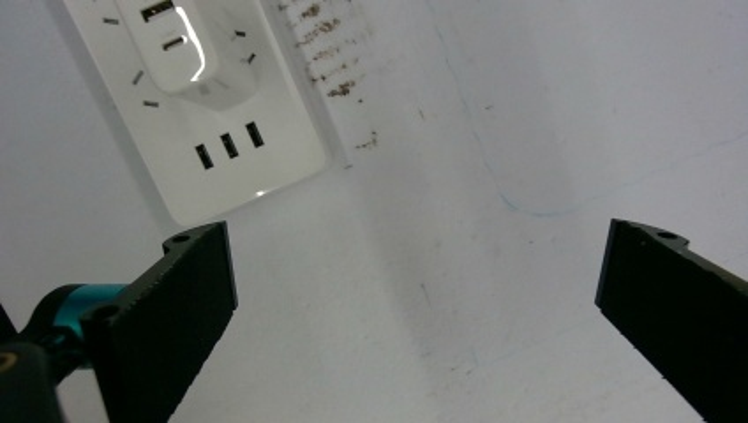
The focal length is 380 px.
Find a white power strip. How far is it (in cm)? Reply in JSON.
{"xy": [226, 150], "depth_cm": 19.0}
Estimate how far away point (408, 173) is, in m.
0.222
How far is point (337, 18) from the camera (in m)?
0.211
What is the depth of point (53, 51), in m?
0.210
